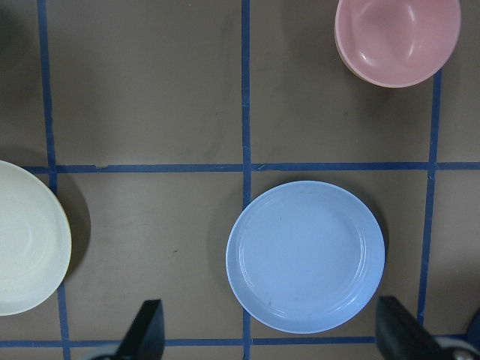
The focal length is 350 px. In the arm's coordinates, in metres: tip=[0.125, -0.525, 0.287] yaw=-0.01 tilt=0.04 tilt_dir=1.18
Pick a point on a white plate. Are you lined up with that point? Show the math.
White plate: pixel (305, 247)
Going straight down, the gripper lands at: (248, 211)
Offset right in the picture ≈ 0.075 m
Offset up in the picture ≈ -0.053 m
Picture right, in the arm's axes = (cos(yaw), sin(yaw)) = (cos(-0.01), sin(-0.01)) = (1.000, -0.010)
Picture up, in the arm's axes = (-sin(yaw), cos(yaw)) = (0.010, 1.000)
Move = offset right * picture right + offset up * picture up = 0.075 * (1.000, -0.010) + (-0.053) * (0.010, 1.000) = (0.074, -0.054) m
Goal = tip + move = (0.125, -0.525) + (0.074, -0.054) = (0.199, -0.579) m
Distance to move = sqrt(0.074^2 + (-0.054)^2) = 0.092 m
Lined up (within 0.02 m)? 0.092 >= 0.02, so no
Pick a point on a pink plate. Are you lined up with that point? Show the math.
Pink plate: pixel (394, 43)
Going straight down, the gripper lands at: (248, 211)
Offset right in the picture ≈ 0.177 m
Offset up in the picture ≈ 0.199 m
Picture right, in the arm's axes = (cos(yaw), sin(yaw)) = (cos(-0.01), sin(-0.01)) = (1.000, -0.010)
Picture up, in the arm's axes = (-sin(yaw), cos(yaw)) = (0.010, 1.000)
Move = offset right * picture right + offset up * picture up = 0.177 * (1.000, -0.010) + 0.199 * (0.010, 1.000) = (0.179, 0.197) m
Goal = tip + move = (0.125, -0.525) + (0.179, 0.197) = (0.304, -0.328) m
Distance to move = sqrt(0.179^2 + 0.197^2) = 0.266 m
Lined up (within 0.02 m)? 0.266 >= 0.02, so no
